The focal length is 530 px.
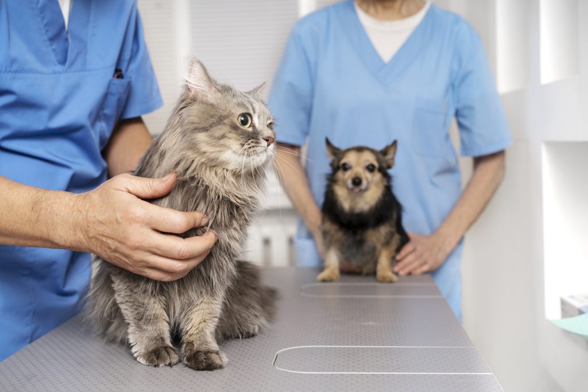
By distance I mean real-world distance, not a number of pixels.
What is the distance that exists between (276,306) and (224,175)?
0.53 metres

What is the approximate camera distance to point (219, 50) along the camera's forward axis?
2.86 meters

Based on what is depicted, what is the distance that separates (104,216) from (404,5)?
5.13 feet

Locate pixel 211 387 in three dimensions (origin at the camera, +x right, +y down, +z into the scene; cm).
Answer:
(-14, 31, 87)

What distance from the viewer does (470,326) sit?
97.5 inches

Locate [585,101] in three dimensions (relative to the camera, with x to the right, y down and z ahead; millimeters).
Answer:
(697, -225, 1272)

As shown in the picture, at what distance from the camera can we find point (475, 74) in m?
1.92

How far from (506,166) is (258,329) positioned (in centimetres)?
127

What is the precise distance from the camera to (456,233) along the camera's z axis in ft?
6.27

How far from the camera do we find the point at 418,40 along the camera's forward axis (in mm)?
1982

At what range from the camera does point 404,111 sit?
1.92m

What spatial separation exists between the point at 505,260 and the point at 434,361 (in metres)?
1.17

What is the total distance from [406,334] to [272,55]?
2.04m

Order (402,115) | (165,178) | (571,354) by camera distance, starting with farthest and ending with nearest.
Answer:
(402,115) > (571,354) > (165,178)

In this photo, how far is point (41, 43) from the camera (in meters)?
1.22

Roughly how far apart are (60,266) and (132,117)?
46cm

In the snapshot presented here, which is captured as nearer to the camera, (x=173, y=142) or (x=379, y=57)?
(x=173, y=142)

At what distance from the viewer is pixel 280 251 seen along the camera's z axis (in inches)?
113

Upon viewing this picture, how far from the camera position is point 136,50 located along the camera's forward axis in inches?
58.7

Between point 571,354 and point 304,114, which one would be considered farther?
point 304,114

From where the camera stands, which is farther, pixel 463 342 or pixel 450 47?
pixel 450 47

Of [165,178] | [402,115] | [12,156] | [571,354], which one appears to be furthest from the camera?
[402,115]

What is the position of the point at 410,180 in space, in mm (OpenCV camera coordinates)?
(433, -58, 1980)
